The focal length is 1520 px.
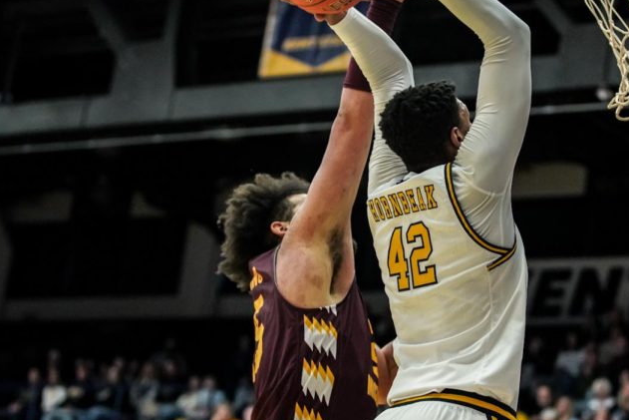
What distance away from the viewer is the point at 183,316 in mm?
28410

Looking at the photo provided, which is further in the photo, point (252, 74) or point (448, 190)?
point (252, 74)

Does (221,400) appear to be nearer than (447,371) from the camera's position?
No

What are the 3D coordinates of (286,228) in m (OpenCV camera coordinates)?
(-0.09, 0.06, 4.94)

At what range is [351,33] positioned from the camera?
14.8 ft

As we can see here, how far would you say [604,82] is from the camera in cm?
1708

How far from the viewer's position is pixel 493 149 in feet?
13.4

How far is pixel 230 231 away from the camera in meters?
5.13

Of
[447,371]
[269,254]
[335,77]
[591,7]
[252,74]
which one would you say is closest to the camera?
[447,371]

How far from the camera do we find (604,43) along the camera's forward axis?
1707 centimetres

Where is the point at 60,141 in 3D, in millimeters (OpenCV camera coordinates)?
(-3606, -977, 21842)

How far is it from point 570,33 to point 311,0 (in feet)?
43.7

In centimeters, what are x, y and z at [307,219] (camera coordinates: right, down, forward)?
(-2, 3, 459)

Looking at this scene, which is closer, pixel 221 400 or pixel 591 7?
pixel 591 7

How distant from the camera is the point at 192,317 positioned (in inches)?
1101

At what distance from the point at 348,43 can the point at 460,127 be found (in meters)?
0.47

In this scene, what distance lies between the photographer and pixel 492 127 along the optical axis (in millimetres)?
4121

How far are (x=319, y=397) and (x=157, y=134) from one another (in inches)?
639

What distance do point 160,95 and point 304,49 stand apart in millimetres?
3185

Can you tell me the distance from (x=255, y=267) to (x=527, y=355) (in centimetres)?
1830

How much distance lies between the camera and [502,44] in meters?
4.17

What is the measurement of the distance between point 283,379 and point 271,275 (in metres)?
0.35

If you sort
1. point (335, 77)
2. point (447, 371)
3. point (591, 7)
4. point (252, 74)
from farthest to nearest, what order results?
point (252, 74), point (335, 77), point (591, 7), point (447, 371)
